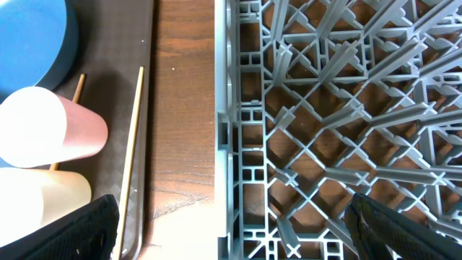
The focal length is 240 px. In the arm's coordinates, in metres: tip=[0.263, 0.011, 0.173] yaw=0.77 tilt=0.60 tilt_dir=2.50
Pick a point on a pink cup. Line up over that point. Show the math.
Pink cup: pixel (53, 132)
Spot straight below the gripper: (245, 184)
Offset right in the picture ≈ -0.172 m
Offset up in the picture ≈ 0.050 m
Picture right, in the arm's axes = (cos(yaw), sin(yaw)) = (cos(0.77), sin(0.77)) = (0.718, 0.696)
Picture up, in the arm's axes = (-sin(yaw), cos(yaw)) = (-0.696, 0.718)
Move = offset right * picture right + offset up * picture up = -0.172 * (0.718, 0.696) + 0.050 * (-0.696, 0.718) = (-0.158, -0.084) m
New position = tip + move = (0.263, 0.011) + (-0.158, -0.084) = (0.105, -0.073) m
Distance to move = sqrt((-0.158)^2 + (-0.084)^2) = 0.179 m
Already lined up (within 0.02 m)? 0.179 >= 0.02, so no
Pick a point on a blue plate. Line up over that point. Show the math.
Blue plate: pixel (39, 29)
Spot straight below the gripper: (245, 184)
Offset right in the picture ≈ -0.289 m
Offset up in the picture ≈ 0.209 m
Picture right, in the arm's axes = (cos(yaw), sin(yaw)) = (cos(0.77), sin(0.77)) = (0.718, 0.696)
Picture up, in the arm's axes = (-sin(yaw), cos(yaw)) = (-0.696, 0.718)
Move = offset right * picture right + offset up * picture up = -0.289 * (0.718, 0.696) + 0.209 * (-0.696, 0.718) = (-0.353, -0.051) m
New position = tip + move = (0.263, 0.011) + (-0.353, -0.051) = (-0.090, -0.040) m
Distance to move = sqrt((-0.353)^2 + (-0.051)^2) = 0.357 m
Already lined up (within 0.02 m)? 0.357 >= 0.02, so no
